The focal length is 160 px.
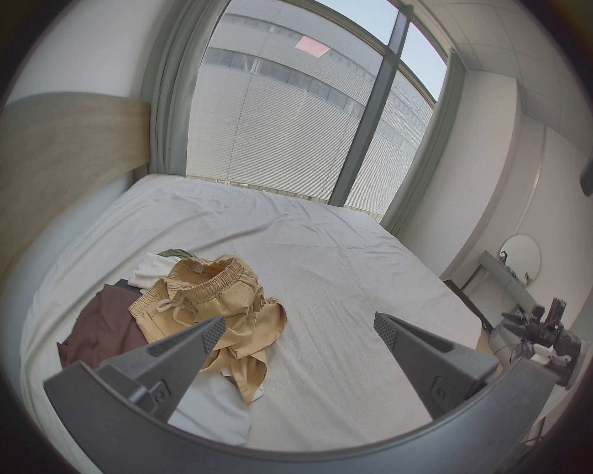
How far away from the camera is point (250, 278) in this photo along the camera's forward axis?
281 mm

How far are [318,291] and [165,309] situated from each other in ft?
1.35

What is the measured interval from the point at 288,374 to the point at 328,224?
0.85m

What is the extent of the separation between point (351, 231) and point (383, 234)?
424mm

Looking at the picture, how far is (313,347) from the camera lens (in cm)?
33.3

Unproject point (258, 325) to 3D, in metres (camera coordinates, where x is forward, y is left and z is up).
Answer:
(0.277, 0.071, -0.167)

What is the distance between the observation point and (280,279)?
1.595 ft

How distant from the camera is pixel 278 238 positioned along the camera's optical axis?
0.68m

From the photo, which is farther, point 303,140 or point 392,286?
point 303,140

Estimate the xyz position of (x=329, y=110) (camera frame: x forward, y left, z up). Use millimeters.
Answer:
(1109, -281, 1061)

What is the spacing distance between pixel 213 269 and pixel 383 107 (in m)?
1.69

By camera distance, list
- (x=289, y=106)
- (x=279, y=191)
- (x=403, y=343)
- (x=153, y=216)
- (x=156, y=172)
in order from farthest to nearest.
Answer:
(x=279, y=191) > (x=289, y=106) > (x=156, y=172) > (x=153, y=216) > (x=403, y=343)

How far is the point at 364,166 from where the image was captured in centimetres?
138.4

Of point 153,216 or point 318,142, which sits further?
point 318,142

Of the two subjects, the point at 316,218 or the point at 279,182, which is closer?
the point at 316,218

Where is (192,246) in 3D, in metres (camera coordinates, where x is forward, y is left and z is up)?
(0.459, 0.332, -0.027)

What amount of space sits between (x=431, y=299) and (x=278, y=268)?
766mm

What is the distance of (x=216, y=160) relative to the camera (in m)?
1.06

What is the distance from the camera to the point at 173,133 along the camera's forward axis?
2.350ft

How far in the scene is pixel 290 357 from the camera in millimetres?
298

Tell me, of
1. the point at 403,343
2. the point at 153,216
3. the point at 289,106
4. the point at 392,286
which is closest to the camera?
the point at 403,343

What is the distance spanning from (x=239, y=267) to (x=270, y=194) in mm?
939

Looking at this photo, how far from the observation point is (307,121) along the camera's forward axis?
111.4 centimetres
